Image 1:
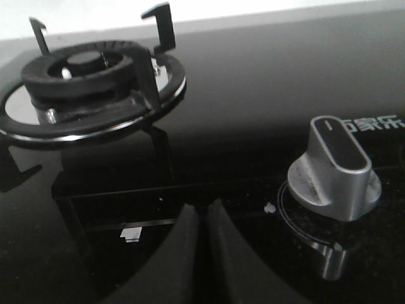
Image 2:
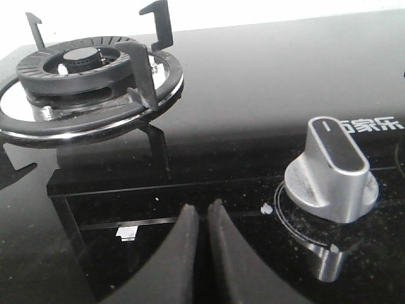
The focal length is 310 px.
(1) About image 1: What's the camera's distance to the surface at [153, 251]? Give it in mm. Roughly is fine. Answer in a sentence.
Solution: The photo places the surface at [153, 251] at a depth of 151 mm.
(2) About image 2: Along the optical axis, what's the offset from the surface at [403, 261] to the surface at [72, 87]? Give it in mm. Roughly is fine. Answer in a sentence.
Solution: The additional distance from the camera to the surface at [72, 87], beyond the surface at [403, 261], is 141 mm.
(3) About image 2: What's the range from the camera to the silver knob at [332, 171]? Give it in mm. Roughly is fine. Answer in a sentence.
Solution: Measured from the camera, the silver knob at [332, 171] is 126 mm away.
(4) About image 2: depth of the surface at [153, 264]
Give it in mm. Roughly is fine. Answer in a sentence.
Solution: Measured from the camera, the surface at [153, 264] is 75 mm away.
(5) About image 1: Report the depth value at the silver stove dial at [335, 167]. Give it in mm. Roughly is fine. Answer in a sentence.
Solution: The silver stove dial at [335, 167] sits 126 mm from the camera.
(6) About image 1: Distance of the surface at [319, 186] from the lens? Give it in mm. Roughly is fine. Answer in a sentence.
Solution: Along the camera's viewing axis, the surface at [319, 186] is 141 mm out.
